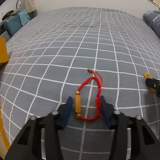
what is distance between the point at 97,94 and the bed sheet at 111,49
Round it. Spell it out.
fourteen centimetres
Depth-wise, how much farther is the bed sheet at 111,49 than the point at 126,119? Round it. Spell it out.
thirteen centimetres
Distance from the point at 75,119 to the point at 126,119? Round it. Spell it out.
seven centimetres
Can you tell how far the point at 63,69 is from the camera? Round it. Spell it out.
fifteen centimetres
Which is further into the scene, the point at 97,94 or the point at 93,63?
the point at 93,63
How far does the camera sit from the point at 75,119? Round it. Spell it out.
ten centimetres
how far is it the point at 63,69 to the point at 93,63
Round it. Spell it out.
six centimetres
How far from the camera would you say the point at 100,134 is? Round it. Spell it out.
eight centimetres
